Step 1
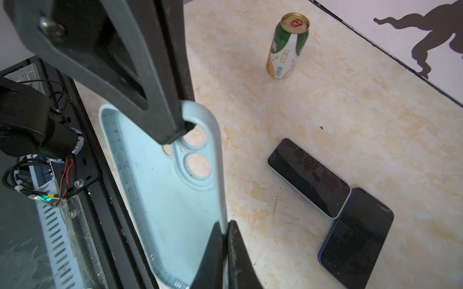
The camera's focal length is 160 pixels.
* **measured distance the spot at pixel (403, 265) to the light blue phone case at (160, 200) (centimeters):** 40
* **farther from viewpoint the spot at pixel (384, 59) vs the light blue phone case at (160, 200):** spot at pixel (384, 59)
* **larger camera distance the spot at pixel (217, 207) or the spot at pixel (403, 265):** spot at pixel (403, 265)
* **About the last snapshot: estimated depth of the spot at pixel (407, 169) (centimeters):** 32
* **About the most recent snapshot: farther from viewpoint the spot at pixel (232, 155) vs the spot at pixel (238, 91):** spot at pixel (238, 91)
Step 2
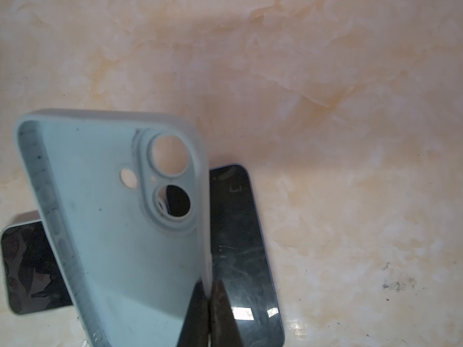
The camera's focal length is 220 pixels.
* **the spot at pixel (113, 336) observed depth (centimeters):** 12
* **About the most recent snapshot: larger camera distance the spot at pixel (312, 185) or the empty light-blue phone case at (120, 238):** spot at pixel (312, 185)
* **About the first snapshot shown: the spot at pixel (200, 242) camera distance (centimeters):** 11
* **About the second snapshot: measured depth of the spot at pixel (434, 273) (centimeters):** 20
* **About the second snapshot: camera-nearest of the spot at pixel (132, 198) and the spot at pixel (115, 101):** spot at pixel (132, 198)
